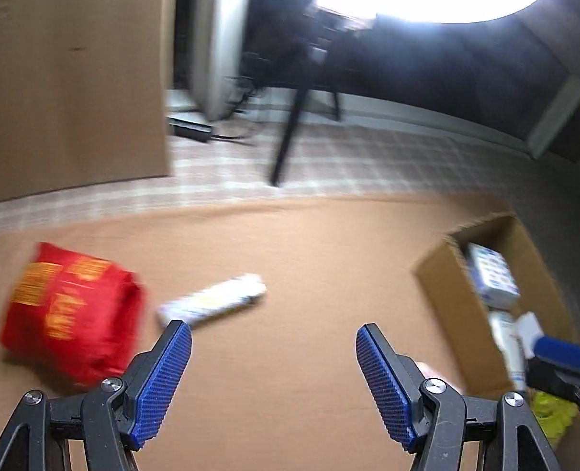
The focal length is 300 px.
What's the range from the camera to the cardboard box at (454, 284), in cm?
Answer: It's roughly 23.5 cm from the lens.
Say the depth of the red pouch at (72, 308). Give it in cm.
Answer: I'd say 14.8 cm.
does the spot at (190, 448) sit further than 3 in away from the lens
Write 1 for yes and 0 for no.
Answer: 1
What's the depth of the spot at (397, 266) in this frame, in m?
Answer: It's 0.281 m away.
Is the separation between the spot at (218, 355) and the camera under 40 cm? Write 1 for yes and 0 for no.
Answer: 1
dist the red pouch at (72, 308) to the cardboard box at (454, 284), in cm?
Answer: Estimated: 30.3 cm.
